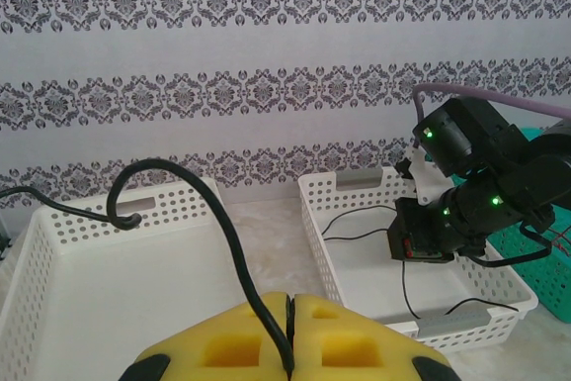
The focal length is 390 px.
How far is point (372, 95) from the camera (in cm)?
63.8
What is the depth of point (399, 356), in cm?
6.4
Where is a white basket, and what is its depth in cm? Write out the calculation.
Position in the image: (361, 277)
Edge pixels: (300, 177), (491, 345)
Span in the image = sqrt((491 - 300)^2 + (345 - 177)^2) = 254 px
Physical span ≈ 33.3 cm
Depth = focal length * physical span / span in the image = 390 * 33.3 / 254 = 51.1 cm
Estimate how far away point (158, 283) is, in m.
0.528
